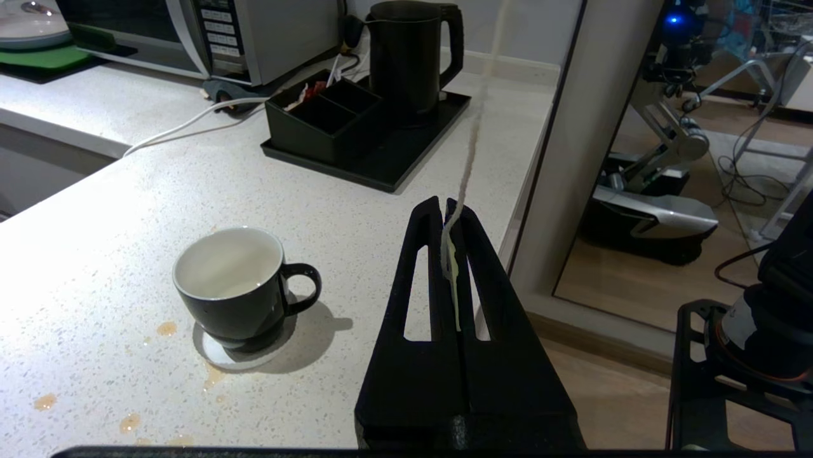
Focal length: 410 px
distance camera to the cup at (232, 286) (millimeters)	349
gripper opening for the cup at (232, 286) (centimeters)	9.4
